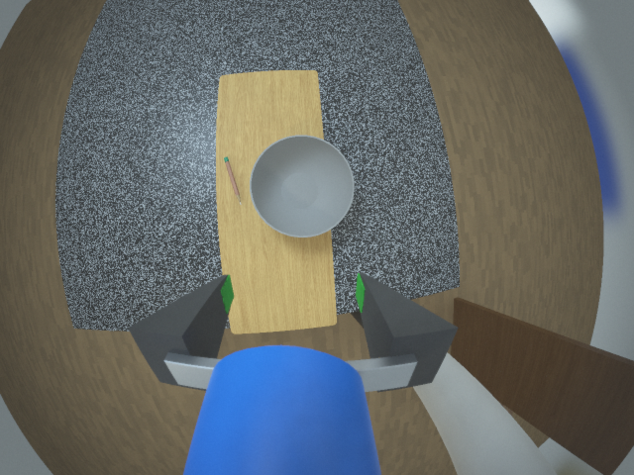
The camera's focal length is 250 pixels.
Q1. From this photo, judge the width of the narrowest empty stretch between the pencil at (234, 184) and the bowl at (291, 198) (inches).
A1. 2.0 inches.

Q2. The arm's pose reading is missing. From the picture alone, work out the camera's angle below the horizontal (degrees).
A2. 82 deg.

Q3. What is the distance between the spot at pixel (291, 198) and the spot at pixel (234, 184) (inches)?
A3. 4.8 inches.

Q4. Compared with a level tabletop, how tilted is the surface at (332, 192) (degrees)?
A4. 44 deg.

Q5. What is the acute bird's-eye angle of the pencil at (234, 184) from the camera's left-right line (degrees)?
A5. 70 deg.

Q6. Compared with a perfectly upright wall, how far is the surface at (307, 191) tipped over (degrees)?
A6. 90 deg.

